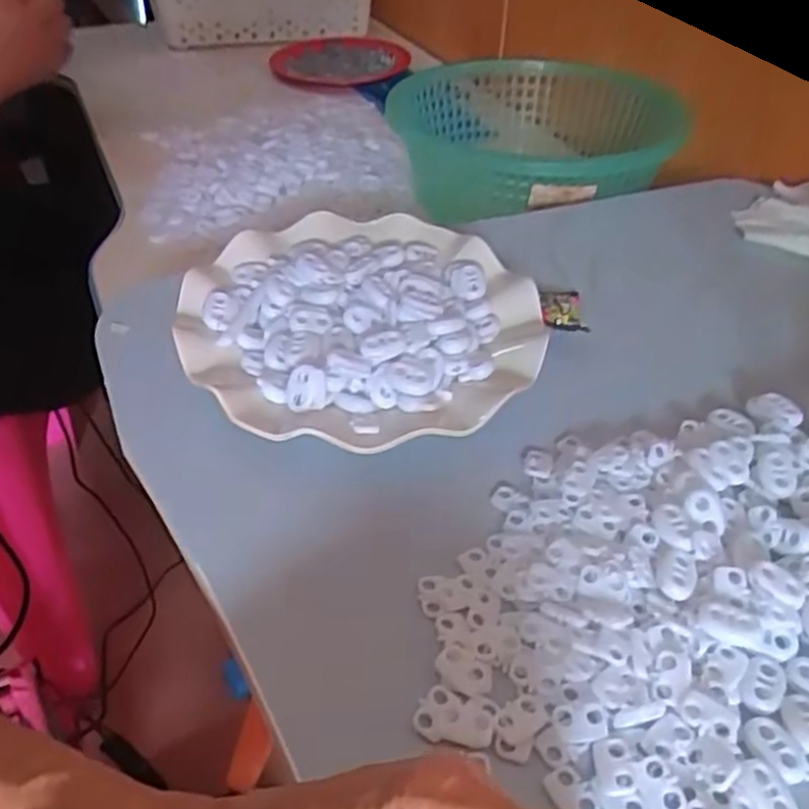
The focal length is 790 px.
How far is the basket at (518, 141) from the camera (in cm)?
63.7
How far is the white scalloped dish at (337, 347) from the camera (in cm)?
39.6
